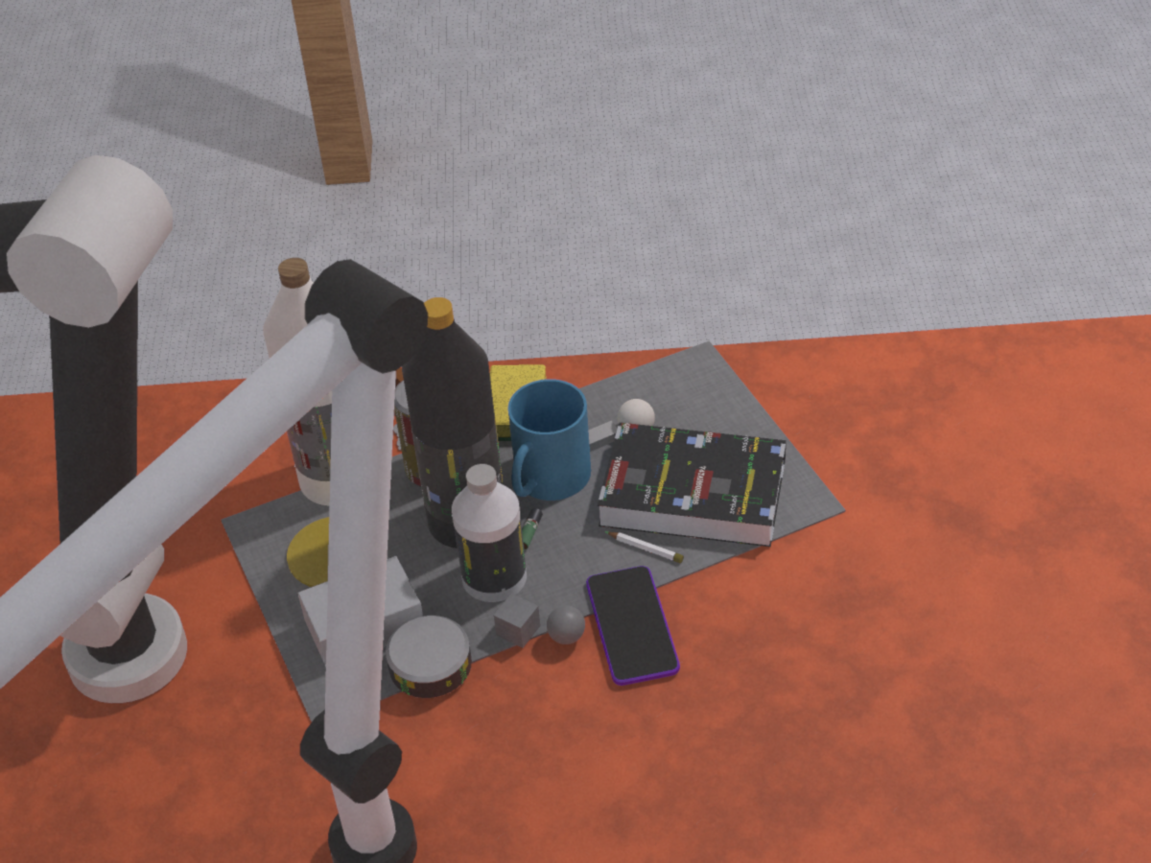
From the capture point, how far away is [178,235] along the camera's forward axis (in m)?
3.620

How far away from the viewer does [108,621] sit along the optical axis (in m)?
1.696

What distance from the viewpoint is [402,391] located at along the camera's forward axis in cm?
191.2

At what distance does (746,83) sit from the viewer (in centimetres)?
389.8

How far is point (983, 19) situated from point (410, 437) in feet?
8.439

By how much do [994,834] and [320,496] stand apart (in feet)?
2.646

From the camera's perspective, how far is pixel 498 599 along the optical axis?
185.2 centimetres

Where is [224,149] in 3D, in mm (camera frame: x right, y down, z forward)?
(-765, -616, 3825)

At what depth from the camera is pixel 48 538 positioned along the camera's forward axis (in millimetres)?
1956

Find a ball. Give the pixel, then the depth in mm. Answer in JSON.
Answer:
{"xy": [565, 624], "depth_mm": 1783}

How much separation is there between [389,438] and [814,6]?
9.953 feet

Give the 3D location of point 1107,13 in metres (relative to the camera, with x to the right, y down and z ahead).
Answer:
(1.219, -0.958, 4.020)

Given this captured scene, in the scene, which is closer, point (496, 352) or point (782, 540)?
point (782, 540)

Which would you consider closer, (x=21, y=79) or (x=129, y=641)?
(x=129, y=641)

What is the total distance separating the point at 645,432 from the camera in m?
1.971

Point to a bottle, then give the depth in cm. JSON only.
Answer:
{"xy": [488, 537], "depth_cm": 178.1}

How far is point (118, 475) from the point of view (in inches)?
62.07

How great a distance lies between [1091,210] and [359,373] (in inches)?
101.45

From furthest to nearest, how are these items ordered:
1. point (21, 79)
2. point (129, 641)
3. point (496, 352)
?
point (21, 79) → point (496, 352) → point (129, 641)
